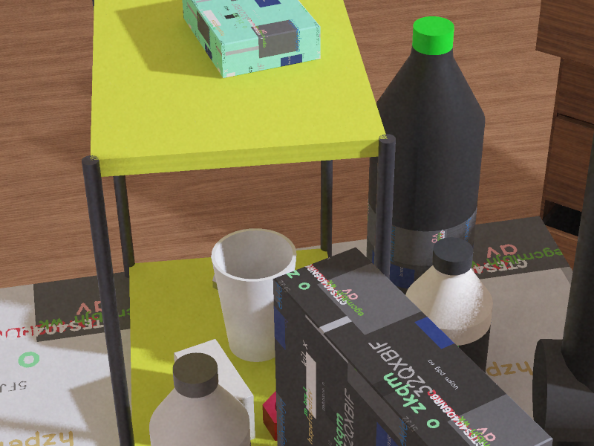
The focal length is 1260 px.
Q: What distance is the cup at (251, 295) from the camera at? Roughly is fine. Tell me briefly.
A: About 1.02 m.
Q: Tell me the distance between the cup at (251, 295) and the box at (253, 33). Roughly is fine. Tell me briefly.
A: Roughly 0.25 m in a straight line.
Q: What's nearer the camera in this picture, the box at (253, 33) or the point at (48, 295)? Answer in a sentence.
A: It's the box at (253, 33).
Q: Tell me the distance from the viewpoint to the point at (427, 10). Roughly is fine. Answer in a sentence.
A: I'd estimate 3.35 m.
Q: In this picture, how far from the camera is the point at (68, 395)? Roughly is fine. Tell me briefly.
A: Roughly 1.06 m from the viewpoint.
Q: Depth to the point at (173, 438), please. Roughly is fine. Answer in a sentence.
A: It's 0.84 m away.
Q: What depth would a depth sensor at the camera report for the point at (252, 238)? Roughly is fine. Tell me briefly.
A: About 1.06 m from the camera.
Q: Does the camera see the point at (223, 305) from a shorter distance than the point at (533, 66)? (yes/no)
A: Yes.
